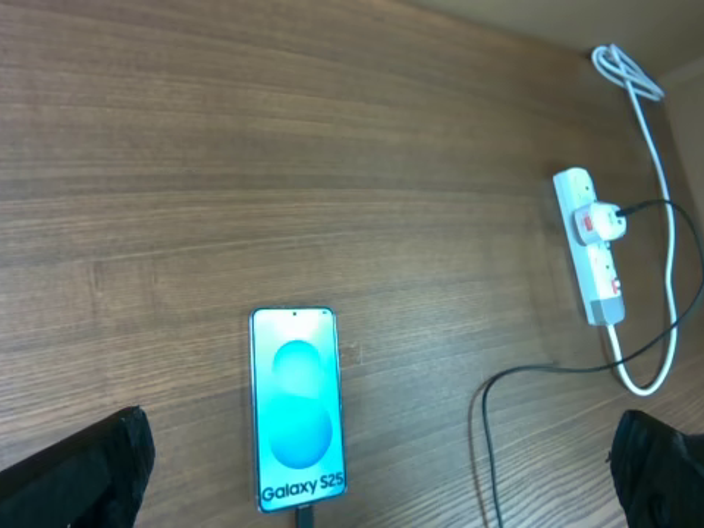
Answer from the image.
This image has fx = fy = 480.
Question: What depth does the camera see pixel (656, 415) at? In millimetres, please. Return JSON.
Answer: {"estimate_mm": 605}

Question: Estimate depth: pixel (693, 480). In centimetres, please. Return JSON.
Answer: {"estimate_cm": 6.8}

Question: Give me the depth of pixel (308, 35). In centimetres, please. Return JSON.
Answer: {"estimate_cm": 46.2}

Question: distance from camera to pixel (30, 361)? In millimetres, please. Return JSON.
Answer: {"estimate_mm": 299}

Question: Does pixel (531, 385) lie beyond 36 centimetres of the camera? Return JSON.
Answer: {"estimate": true}

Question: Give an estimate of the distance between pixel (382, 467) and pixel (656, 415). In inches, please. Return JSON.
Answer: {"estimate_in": 17.3}

